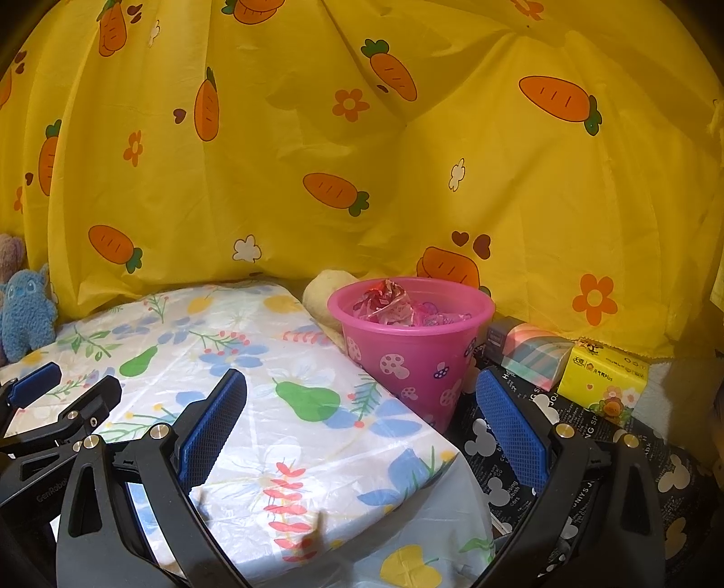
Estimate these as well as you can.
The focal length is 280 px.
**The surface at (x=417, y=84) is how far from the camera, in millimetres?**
about 456 millimetres

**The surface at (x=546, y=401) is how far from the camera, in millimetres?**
about 353 millimetres

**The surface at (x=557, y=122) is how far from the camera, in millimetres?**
about 299 millimetres

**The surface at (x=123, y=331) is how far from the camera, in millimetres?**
about 408 millimetres

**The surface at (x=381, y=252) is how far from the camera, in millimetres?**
about 726 millimetres

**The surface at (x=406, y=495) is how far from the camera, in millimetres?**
about 191 millimetres

